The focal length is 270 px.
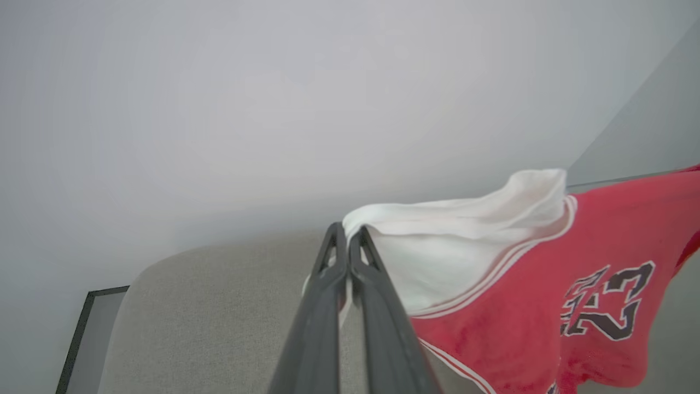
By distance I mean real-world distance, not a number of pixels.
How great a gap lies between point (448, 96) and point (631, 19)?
262 millimetres

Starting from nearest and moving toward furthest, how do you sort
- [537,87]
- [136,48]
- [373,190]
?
[136,48]
[537,87]
[373,190]

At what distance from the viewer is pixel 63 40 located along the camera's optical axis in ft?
0.950

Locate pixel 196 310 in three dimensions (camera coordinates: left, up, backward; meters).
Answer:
(0.218, -0.174, -0.377)

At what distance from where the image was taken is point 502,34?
35.4 centimetres

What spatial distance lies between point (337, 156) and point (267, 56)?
0.652 ft

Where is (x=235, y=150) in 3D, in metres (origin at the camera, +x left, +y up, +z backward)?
(0.194, 0.063, -0.457)

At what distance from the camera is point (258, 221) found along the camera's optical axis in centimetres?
61.1

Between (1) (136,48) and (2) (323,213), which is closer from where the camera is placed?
(1) (136,48)

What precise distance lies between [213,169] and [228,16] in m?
0.265

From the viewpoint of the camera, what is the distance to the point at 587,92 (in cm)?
43.4

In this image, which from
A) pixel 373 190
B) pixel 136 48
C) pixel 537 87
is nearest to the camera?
pixel 136 48

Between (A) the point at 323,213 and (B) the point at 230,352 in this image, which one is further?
(A) the point at 323,213

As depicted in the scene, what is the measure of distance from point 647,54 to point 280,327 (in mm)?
677

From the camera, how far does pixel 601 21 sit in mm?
350

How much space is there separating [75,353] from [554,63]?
110.3 cm

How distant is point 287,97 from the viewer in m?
0.394

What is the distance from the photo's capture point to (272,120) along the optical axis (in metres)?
0.421

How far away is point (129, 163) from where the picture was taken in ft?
1.497

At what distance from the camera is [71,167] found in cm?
41.7

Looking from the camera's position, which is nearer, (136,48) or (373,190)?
(136,48)

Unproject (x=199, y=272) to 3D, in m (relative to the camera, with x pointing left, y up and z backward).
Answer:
(0.234, -0.132, -0.418)

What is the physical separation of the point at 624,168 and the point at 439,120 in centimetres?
50.2
